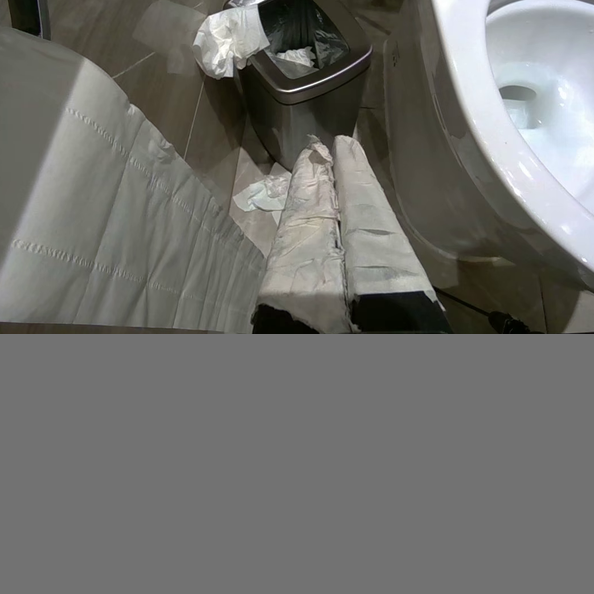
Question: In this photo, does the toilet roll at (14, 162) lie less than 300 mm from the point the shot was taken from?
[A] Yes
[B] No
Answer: [A]

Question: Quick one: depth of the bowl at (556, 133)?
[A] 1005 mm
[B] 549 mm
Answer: [B]

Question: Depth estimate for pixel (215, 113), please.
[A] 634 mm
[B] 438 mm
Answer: [A]

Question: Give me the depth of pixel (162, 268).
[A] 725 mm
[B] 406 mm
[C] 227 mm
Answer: [C]

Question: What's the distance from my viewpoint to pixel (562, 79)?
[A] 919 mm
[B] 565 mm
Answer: [B]

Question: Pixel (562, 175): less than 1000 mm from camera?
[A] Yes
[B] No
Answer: [A]

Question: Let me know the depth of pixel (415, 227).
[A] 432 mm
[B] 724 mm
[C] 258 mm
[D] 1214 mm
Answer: [B]

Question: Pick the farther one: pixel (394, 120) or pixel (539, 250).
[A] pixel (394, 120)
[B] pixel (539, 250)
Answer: [A]

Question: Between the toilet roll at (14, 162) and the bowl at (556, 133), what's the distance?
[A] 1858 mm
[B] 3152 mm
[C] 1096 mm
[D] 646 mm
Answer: [D]

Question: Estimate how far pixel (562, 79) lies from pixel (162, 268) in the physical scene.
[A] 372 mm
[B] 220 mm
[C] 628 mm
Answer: [C]

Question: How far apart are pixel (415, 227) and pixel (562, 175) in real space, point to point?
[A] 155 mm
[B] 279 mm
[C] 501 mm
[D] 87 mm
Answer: [B]

